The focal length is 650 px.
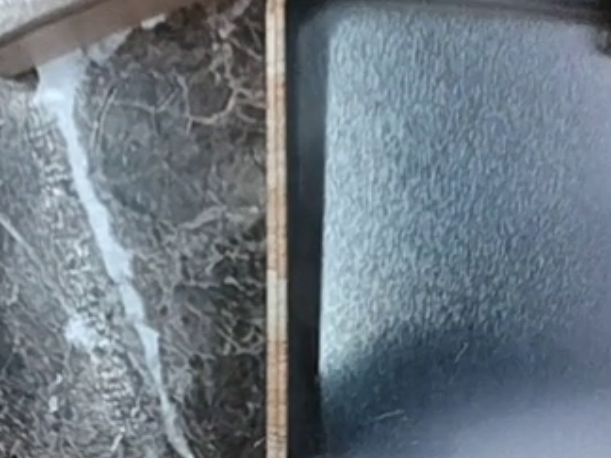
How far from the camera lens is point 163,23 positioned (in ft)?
0.424

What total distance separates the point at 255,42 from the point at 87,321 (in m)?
0.070

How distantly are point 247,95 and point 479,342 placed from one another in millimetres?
71

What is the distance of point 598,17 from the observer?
12.7 cm

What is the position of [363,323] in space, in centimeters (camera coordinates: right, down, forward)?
(1.2, 2.0, 13.4)

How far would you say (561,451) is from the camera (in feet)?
0.448

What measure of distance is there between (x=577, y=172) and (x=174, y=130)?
8.6cm

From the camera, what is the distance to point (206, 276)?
5.28 inches

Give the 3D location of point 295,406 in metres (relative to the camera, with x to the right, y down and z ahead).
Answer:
(-0.002, 0.038, 0.135)

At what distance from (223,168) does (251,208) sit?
0.010m

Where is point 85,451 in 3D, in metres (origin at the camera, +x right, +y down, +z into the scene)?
(-0.051, 0.051, 0.138)

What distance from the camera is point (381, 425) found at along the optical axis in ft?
0.447

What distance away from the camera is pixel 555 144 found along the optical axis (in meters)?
0.131

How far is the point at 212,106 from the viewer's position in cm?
13.1

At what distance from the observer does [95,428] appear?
0.451ft

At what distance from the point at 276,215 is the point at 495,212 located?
0.153 ft

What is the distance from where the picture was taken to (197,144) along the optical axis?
0.432ft

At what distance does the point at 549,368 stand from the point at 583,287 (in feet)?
0.064
